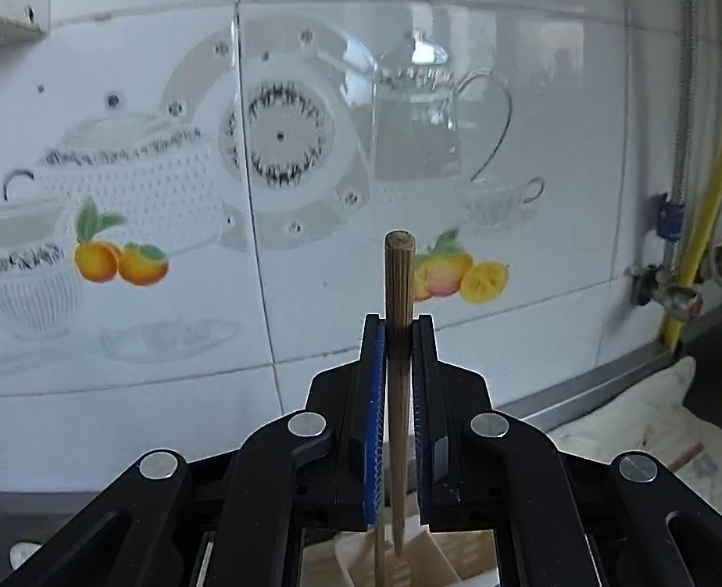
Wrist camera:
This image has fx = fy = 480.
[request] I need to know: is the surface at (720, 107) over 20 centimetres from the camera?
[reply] yep
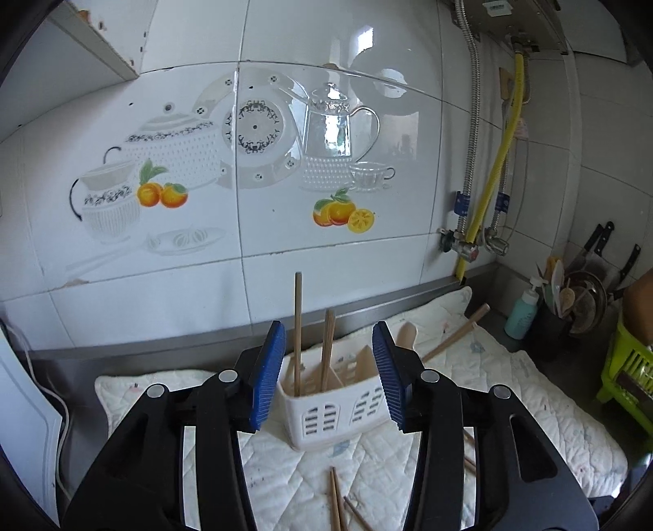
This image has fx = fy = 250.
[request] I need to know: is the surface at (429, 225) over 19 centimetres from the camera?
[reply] yep
